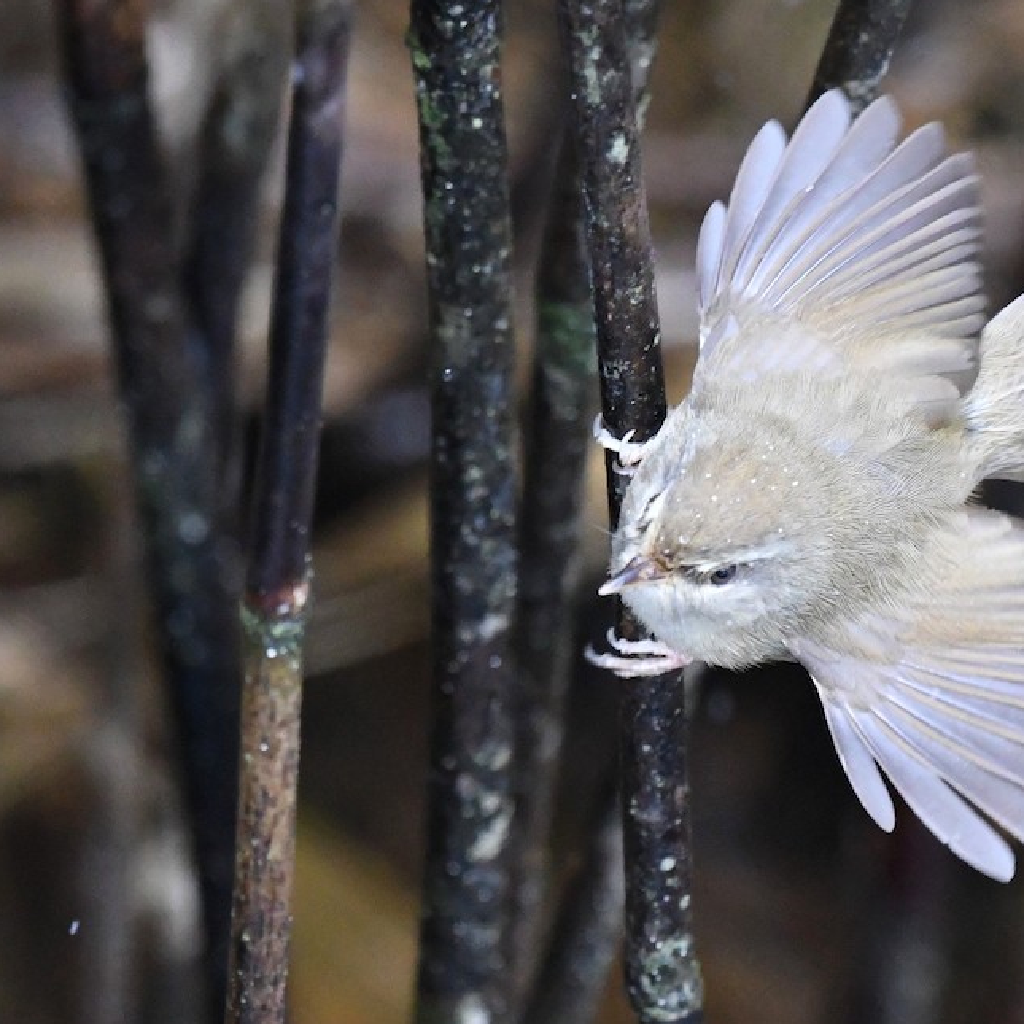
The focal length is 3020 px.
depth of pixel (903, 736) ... 43.2 cm
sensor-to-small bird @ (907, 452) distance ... 47.3 cm
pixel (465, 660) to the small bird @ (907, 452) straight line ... 7.8 cm
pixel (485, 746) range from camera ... 44.8 cm
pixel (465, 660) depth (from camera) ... 44.1 cm
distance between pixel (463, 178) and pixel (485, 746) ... 9.2 cm
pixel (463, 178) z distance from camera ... 40.3 cm
